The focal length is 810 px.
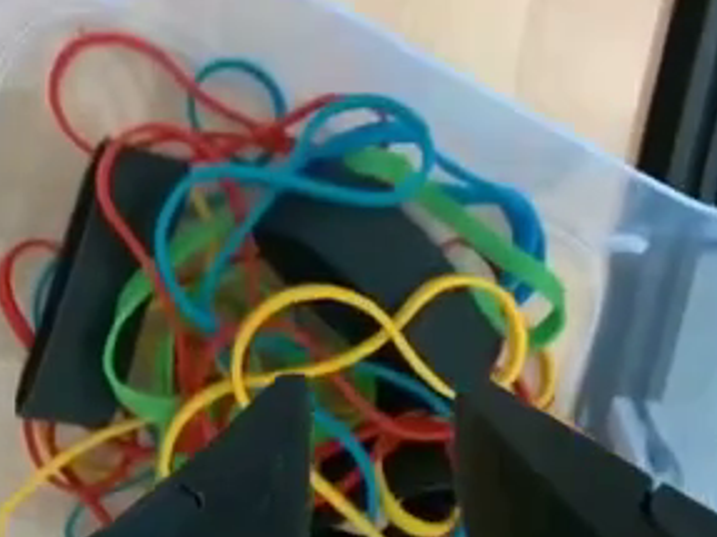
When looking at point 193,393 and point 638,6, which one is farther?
point 638,6

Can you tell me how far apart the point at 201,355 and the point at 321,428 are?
0.028 meters

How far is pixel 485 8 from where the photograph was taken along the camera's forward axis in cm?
21.5

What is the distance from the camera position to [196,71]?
0.607ft

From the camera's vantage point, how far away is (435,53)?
211 mm

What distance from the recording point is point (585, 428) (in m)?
0.247

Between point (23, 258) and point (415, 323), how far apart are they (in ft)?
0.288

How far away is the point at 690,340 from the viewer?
0.258 meters

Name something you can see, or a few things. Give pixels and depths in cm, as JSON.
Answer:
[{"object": "black block", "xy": [76, 330], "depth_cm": 15.9}]

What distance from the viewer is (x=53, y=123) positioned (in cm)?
17.4

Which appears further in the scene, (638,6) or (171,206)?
(638,6)

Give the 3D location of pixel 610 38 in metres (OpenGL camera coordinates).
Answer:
(0.070, 0.064, -0.233)

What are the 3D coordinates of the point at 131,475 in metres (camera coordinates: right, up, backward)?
(-0.054, -0.049, -0.185)

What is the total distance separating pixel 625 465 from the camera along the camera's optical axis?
8.0 cm

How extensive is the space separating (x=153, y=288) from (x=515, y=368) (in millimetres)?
79

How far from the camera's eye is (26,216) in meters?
0.174

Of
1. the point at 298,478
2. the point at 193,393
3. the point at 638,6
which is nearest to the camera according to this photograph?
the point at 298,478

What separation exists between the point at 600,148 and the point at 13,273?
0.533 ft
